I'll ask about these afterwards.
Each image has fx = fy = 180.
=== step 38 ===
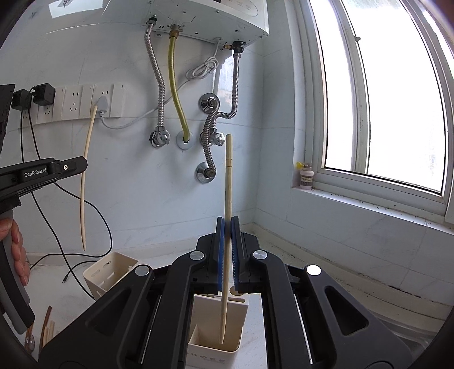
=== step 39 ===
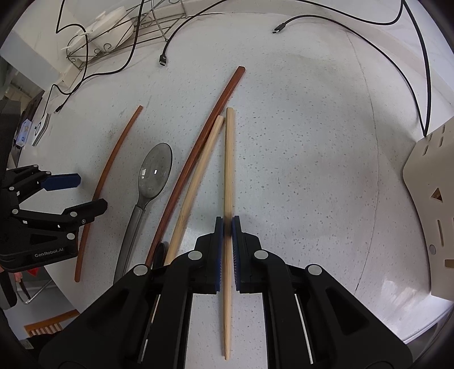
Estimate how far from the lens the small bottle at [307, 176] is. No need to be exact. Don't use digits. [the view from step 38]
Fifty centimetres
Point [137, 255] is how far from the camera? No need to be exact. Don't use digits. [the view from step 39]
Fourteen centimetres
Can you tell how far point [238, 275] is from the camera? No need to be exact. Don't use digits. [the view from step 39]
Seven centimetres
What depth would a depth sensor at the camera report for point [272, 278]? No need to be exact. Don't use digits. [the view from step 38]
Six centimetres
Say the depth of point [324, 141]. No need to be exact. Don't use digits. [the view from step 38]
Forty-nine centimetres
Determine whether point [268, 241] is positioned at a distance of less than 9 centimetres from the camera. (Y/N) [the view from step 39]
N
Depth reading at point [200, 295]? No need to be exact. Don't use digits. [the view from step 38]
Sixteen centimetres
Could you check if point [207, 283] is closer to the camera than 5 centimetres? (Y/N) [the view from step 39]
N
